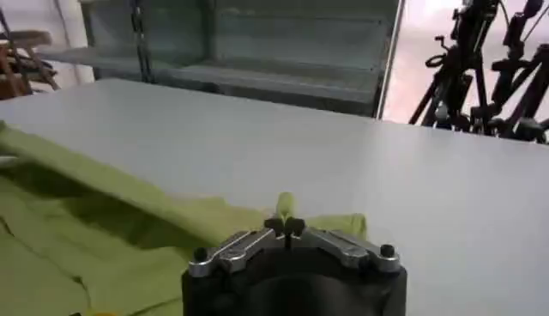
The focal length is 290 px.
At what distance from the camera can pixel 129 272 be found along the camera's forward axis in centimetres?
21.8

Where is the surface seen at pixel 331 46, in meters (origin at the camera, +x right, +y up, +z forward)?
(0.250, 0.542, 1.317)

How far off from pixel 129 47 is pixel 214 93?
674mm

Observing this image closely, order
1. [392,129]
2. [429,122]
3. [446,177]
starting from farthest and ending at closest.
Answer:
[429,122], [392,129], [446,177]

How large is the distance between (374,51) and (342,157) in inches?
39.85

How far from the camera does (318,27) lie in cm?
130.3

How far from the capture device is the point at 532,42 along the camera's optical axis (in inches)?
40.55

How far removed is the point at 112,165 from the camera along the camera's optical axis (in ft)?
1.298

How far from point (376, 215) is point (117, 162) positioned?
0.351 m

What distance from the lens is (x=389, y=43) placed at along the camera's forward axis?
3.789 feet

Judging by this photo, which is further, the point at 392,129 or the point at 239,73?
the point at 239,73

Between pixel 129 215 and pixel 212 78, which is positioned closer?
pixel 129 215

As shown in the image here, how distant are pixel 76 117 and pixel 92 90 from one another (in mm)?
220

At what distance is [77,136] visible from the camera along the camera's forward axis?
1.563 feet

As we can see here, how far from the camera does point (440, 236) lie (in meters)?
0.285

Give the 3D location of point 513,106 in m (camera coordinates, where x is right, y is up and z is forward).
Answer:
(0.886, 0.216, 1.057)

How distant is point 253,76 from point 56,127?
79.5cm

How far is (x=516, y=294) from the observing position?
22.9 cm

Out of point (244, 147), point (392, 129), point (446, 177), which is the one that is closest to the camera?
point (446, 177)

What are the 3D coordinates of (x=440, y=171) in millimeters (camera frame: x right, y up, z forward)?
(232, -11, 402)

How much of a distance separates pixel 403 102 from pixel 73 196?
4.452ft

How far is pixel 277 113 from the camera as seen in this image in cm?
60.0

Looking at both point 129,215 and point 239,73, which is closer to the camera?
point 129,215
